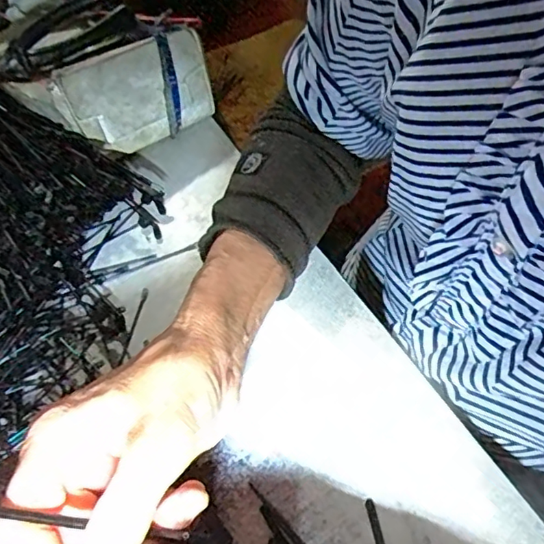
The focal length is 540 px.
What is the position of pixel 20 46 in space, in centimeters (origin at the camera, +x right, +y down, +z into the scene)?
(-20.2, -18.2, 45.2)

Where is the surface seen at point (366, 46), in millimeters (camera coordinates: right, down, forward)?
(51, -121, 284)

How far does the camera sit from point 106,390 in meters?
0.234

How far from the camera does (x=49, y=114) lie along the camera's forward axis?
41.4cm

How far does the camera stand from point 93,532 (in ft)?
0.701

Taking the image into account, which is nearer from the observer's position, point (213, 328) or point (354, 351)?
point (213, 328)

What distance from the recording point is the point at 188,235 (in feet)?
1.308

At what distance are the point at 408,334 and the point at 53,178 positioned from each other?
266 millimetres

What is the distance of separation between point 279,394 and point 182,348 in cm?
9.0

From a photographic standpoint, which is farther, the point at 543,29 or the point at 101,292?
the point at 101,292

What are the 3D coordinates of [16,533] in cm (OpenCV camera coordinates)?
(-9.8, 10.1, 21.9)

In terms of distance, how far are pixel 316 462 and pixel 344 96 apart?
0.210 meters

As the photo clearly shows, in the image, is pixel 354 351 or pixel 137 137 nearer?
pixel 354 351

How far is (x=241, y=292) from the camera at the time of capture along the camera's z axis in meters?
0.285

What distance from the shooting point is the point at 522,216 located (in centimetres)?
19.1

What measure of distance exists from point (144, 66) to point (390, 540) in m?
0.373

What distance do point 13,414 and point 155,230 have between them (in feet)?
0.499

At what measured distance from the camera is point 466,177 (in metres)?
0.209

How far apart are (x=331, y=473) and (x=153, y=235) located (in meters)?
0.211

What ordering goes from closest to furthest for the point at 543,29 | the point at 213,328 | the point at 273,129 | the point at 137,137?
1. the point at 543,29
2. the point at 213,328
3. the point at 273,129
4. the point at 137,137

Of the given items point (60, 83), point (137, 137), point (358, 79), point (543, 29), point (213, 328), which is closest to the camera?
point (543, 29)

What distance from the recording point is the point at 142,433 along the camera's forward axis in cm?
22.0

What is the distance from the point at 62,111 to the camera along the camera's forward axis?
0.411m
